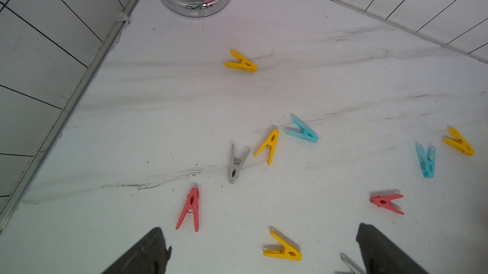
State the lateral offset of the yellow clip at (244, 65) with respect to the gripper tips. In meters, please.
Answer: 0.018 meters to the left.
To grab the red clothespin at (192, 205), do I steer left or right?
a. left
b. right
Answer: a. left
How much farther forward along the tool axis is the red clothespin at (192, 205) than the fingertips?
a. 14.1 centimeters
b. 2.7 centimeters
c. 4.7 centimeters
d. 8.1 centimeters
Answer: a. 14.1 centimeters
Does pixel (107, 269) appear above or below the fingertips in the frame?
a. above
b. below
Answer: b. below
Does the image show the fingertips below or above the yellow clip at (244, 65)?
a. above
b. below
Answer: b. below
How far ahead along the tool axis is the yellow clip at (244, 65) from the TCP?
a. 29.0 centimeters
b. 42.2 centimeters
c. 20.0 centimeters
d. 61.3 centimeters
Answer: a. 29.0 centimeters
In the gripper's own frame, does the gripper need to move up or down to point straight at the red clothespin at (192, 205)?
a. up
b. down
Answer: b. down
